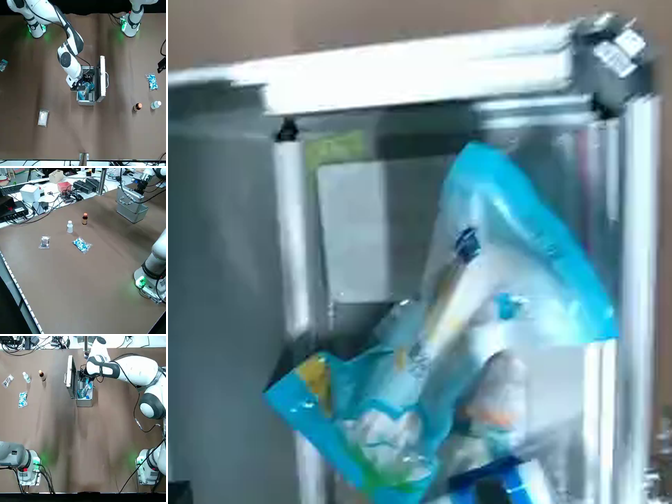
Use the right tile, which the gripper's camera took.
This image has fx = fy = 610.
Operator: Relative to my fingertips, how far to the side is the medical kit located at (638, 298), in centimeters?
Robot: right by 7.2
